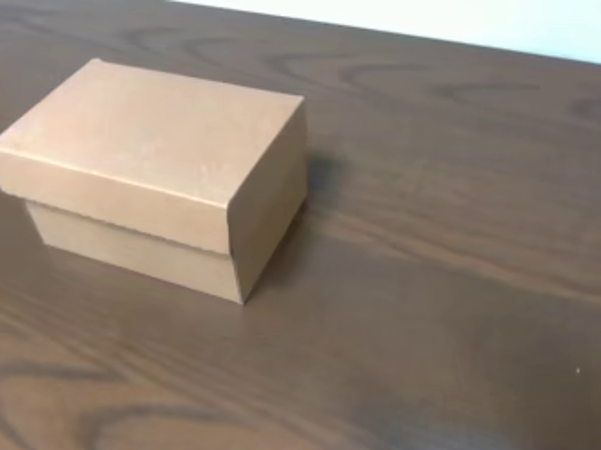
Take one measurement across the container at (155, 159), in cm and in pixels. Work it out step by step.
True size: about 16.1 cm
Edges: (118, 265), (176, 74)
Apparent size = sqrt((176 - 118)^2 + (265 - 74)^2) = 200 px
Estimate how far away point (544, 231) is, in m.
0.476
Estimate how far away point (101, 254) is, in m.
0.477
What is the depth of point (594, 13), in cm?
59.8
